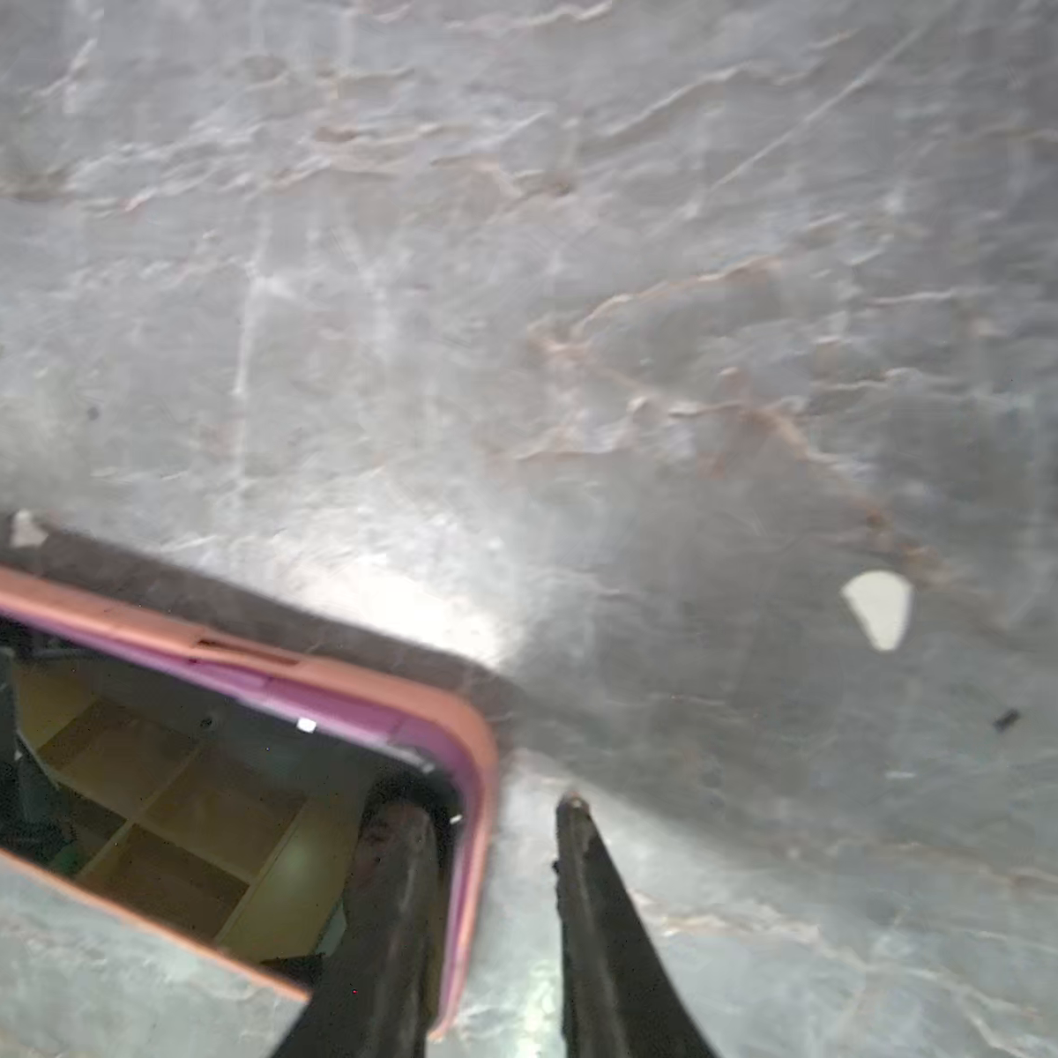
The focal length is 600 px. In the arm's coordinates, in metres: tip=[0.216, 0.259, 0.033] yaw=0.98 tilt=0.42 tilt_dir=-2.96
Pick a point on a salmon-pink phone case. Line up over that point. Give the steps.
Salmon-pink phone case: pixel (379, 711)
Going straight down, the gripper lands at: (524, 759)
Error right in the picture: about -0.024 m
Error up in the picture: about 0.013 m
Picture right, in the arm's axes = (cos(yaw), sin(yaw)) = (cos(0.98), sin(0.98)) = (0.557, 0.830)
Picture up, in the arm's axes = (-sin(yaw), cos(yaw)) = (-0.830, 0.557)
Move = error right * picture right + error up * picture up = -0.024 * (0.557, 0.830) + 0.013 * (-0.830, 0.557) = (-0.024, -0.013) m
Target = tip + move = (0.216, 0.259) + (-0.024, -0.013) = (0.192, 0.246) m
Distance to move = sqrt((-0.024)^2 + (-0.013)^2) = 0.027 m
Lined up to begin with (within 0.02 m)? 0.027 >= 0.02, so no
